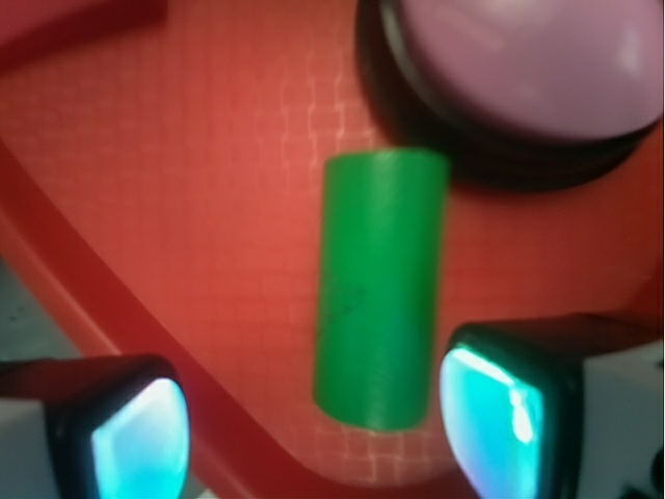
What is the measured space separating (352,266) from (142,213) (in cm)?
7.5

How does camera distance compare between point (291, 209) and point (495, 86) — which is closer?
point (495, 86)

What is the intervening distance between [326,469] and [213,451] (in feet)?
0.120

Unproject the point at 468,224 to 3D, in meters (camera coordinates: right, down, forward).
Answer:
(0.043, -0.009, 0.097)

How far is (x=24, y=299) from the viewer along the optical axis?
120mm

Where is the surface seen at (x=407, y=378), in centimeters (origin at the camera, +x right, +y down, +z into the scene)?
(2.0, 2.7, 7.3)

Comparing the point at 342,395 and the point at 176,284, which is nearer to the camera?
the point at 342,395

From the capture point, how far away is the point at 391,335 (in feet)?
0.234

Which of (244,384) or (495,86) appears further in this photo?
(244,384)

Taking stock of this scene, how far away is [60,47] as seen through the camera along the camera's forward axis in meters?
0.108

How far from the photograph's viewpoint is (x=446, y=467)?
0.101m

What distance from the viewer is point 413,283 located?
0.071 metres

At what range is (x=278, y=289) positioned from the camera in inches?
4.12

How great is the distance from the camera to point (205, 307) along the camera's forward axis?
10.8cm

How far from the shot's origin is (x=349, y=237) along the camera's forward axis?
0.236 feet

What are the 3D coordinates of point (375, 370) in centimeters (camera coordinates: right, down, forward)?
(1.3, 2.4, 7.2)

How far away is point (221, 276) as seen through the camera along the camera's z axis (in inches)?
4.19

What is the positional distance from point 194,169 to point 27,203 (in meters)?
0.059

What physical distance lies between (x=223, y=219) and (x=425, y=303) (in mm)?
64

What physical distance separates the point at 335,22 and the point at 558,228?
3.46 inches
